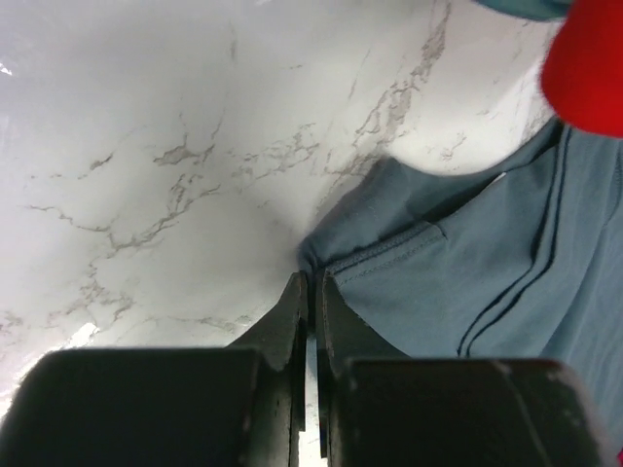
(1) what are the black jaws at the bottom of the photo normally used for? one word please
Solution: gripping
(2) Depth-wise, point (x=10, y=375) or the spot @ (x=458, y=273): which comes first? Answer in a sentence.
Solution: It looks like point (x=10, y=375) is nearer.
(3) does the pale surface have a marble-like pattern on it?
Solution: yes, it has marble-like veins
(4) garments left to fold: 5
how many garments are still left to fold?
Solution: there are 5 garments left to fold.
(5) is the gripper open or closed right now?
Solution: closed, or nearly so
